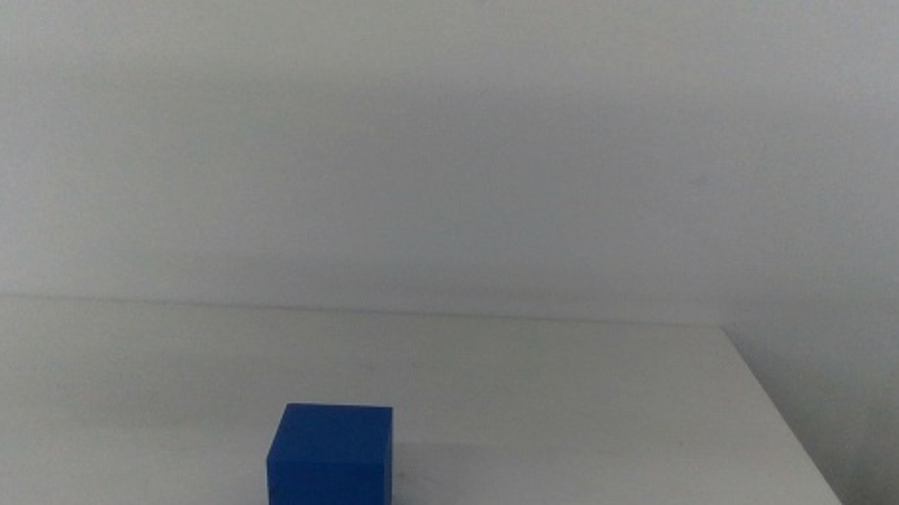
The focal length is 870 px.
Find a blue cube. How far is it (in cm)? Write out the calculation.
Pixel: (331, 452)
Opposite edges: (269, 478), (390, 481)
Apparent span = √((390 − 269)² + (481 − 478)²) = 121 px
Real span ≈ 5.2 cm
Distance = focal length × real span / apparent span = 870 × 5.2 / 121 = 37.4 cm
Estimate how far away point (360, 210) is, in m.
0.63
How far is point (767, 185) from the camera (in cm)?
62.7
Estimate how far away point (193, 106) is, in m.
0.60
